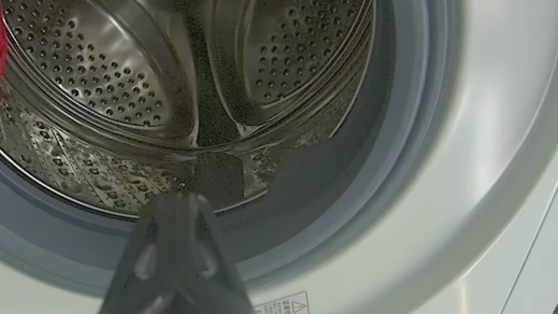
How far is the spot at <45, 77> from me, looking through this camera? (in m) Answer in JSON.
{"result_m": 0.675}
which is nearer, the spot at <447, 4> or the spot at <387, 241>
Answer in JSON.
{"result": "spot at <447, 4>"}
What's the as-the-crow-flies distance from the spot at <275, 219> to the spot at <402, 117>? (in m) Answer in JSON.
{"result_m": 0.122}
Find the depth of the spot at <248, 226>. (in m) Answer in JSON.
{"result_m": 0.405}
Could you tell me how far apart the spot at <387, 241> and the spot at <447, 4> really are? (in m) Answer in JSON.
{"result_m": 0.156}
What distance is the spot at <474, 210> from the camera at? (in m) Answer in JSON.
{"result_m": 0.362}
